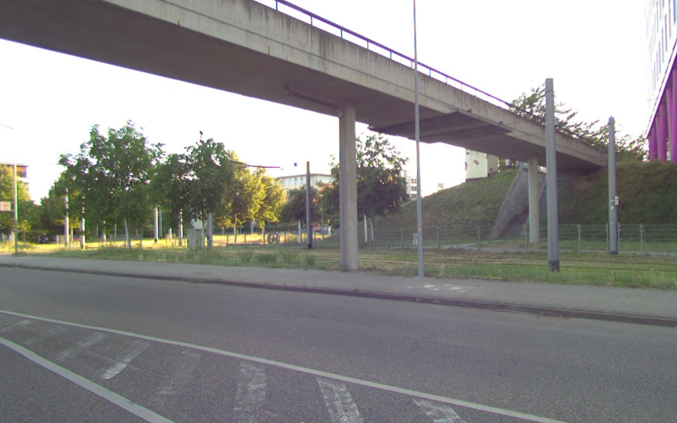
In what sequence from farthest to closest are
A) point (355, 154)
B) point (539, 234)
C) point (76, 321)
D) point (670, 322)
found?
point (539, 234)
point (355, 154)
point (76, 321)
point (670, 322)

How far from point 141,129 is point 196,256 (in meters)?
10.3

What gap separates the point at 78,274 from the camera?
1947cm

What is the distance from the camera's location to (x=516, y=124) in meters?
24.8

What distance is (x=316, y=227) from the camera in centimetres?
4045

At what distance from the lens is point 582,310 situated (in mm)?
8448

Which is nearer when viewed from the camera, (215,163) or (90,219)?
(215,163)

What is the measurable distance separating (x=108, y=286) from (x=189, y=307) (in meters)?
6.07

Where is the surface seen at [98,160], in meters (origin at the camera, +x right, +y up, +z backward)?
(-14.00, 2.89, -28.86)

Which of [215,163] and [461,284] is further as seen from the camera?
[215,163]

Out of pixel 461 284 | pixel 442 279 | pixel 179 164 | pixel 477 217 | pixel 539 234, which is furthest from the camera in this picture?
pixel 477 217

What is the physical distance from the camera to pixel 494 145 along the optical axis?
1057 inches

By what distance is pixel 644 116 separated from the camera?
57.8 metres

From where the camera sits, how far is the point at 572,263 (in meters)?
19.8

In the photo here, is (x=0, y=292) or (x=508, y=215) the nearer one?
(x=0, y=292)

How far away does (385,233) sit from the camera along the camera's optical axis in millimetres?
43496

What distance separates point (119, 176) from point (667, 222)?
33.7 metres

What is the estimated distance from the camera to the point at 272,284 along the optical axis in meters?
13.7

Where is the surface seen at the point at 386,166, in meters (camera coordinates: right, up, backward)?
(3.77, 3.39, -37.51)

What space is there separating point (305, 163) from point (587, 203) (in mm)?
20688

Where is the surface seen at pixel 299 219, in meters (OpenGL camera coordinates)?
(-3.29, -0.70, -40.79)

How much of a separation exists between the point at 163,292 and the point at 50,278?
7.52 m

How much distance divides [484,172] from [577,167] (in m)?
9.44
